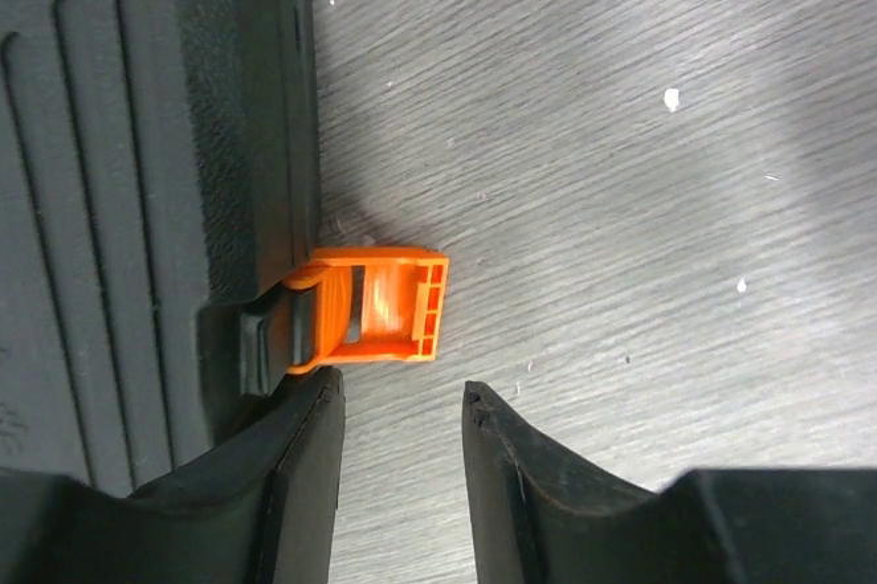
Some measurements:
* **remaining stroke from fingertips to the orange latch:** 1.7 inches
